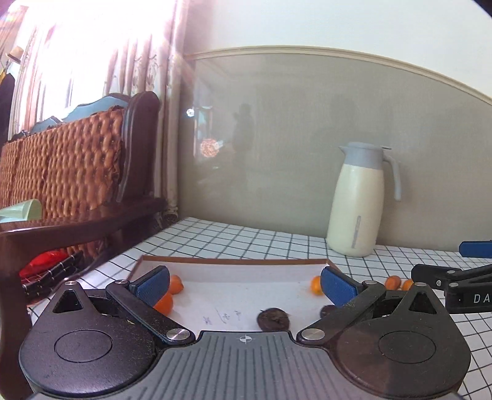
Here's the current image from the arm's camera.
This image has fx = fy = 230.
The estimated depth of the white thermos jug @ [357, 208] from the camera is 0.482 m.
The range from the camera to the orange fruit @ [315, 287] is 0.348 m.
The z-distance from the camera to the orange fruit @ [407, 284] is 0.326 m.
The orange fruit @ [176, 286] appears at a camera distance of 0.328 m.
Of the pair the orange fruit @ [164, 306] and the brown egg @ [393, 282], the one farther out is the brown egg.
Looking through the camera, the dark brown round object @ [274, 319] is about 0.266 m away.
